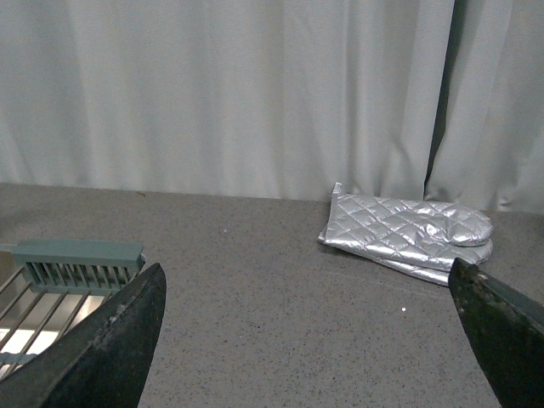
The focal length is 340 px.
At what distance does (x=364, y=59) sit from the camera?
520mm

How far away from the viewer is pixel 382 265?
1.675 feet

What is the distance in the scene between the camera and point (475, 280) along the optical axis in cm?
8.7

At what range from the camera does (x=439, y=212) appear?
0.563 metres

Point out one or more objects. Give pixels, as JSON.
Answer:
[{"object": "green wire rack", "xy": [59, 275]}]

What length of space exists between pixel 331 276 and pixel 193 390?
0.774ft

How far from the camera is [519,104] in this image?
1.817 ft

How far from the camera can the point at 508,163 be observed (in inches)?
24.05

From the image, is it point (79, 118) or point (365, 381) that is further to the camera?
point (79, 118)

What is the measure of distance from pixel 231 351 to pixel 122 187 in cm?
43.9

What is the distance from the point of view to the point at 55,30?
0.535 meters

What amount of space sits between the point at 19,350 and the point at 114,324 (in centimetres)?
43.0

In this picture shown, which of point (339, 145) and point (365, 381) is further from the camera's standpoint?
point (339, 145)

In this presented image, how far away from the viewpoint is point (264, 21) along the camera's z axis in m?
0.506

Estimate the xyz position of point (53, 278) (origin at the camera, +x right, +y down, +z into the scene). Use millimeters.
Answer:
(-311, 99, 479)

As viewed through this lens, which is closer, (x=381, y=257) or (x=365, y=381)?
(x=365, y=381)

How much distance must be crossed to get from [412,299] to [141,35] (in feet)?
1.850

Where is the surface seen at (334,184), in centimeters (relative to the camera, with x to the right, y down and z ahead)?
(11.6, -4.6, 63.1)
